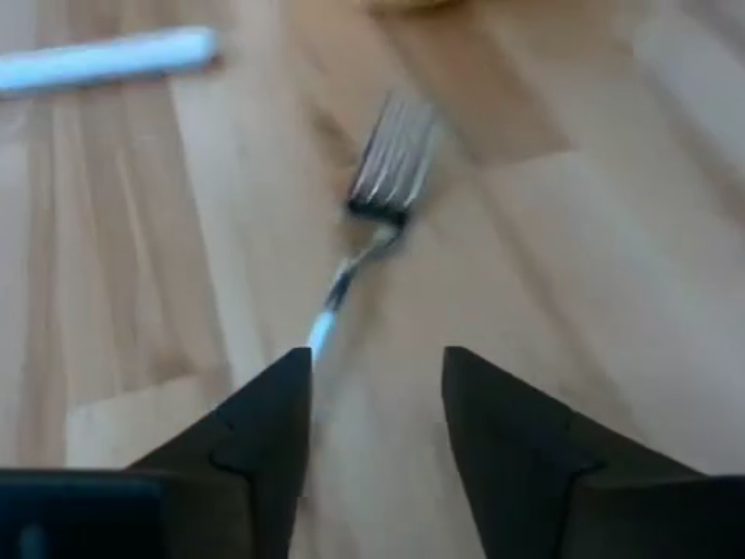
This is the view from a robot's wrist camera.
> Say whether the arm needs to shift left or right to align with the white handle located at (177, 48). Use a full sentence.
From the hand's current position, the white handle located at (177, 48) is to the left.
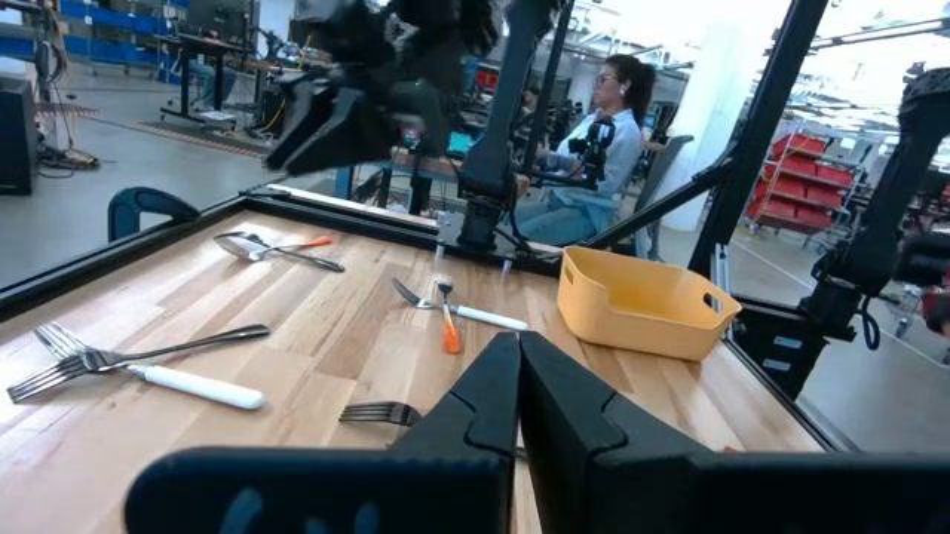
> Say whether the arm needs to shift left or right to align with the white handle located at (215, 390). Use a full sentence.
From the hand's current position, the white handle located at (215, 390) is to the left.
